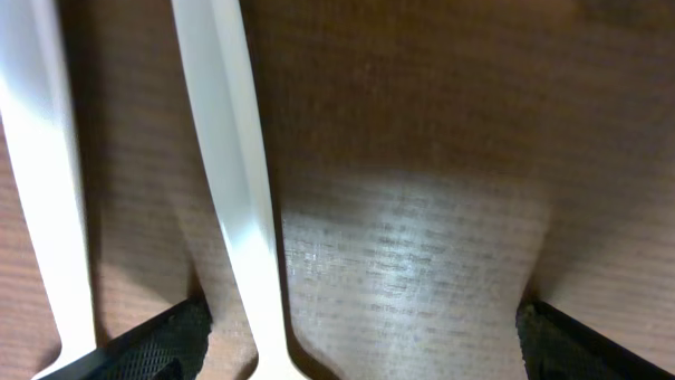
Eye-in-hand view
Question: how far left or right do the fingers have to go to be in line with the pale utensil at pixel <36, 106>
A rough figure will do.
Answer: Left 2 inches

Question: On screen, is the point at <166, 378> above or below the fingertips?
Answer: Below

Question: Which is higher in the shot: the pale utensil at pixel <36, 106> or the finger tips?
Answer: The pale utensil at pixel <36, 106>

